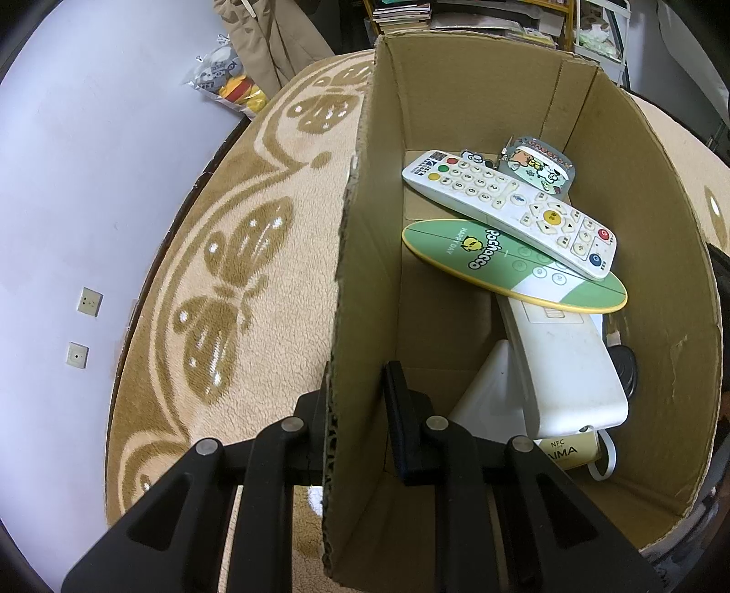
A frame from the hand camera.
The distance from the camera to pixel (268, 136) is 30.1 centimeters.
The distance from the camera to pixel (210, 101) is 77.4 centimeters.
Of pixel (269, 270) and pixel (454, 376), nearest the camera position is pixel (454, 376).
